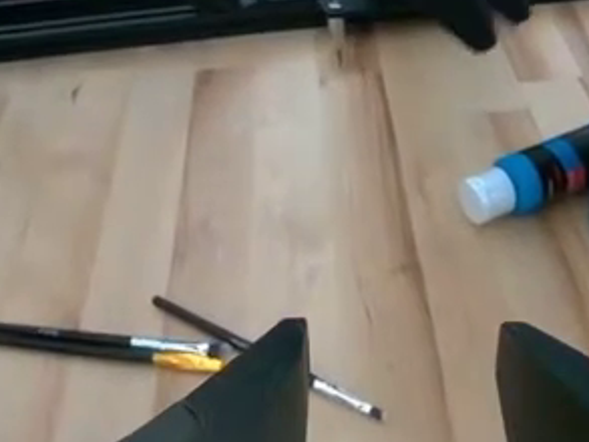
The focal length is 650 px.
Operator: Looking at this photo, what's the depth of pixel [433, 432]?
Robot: I'd say 28.2 cm.
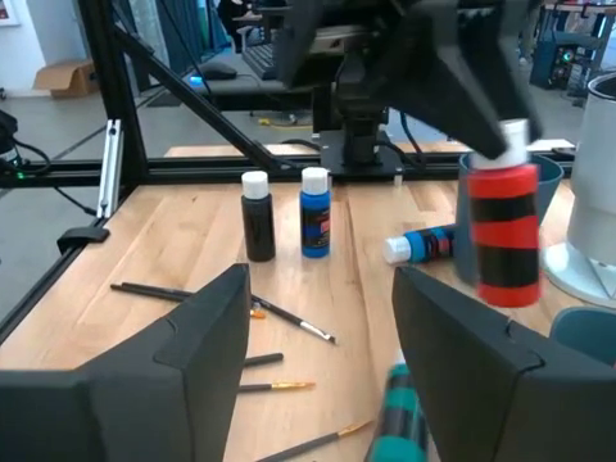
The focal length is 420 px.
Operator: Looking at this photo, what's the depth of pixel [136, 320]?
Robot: I'd say 39.0 cm.
